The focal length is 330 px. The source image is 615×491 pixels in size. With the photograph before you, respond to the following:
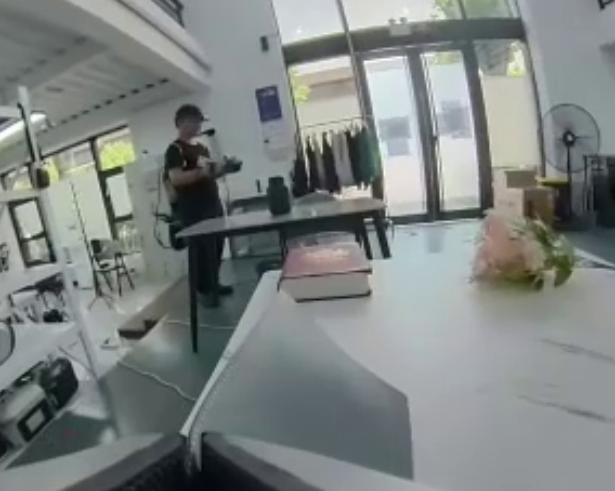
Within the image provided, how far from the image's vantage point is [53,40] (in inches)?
80.85

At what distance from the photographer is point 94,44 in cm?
230.2

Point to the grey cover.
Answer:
(310, 375)

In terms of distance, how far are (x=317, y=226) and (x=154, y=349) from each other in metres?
1.445

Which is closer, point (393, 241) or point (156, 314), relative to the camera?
point (156, 314)

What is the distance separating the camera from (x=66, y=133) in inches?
161.20

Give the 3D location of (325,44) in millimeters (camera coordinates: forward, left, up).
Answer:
(4247, -378, 2702)

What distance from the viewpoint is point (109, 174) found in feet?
14.279

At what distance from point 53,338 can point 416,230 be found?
14.185ft

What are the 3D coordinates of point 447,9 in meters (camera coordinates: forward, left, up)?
(4.163, -2.110, 3.184)

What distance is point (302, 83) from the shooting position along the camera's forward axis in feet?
14.277

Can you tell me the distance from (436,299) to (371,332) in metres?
0.144

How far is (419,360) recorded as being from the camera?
1.230 feet

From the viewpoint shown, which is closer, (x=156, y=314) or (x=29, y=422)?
(x=29, y=422)

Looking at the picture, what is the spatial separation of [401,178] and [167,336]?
12.334 ft

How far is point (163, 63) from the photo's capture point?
115.41 inches

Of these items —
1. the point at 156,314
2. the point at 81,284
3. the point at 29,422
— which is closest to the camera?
the point at 29,422

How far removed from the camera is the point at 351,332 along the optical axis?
455 mm
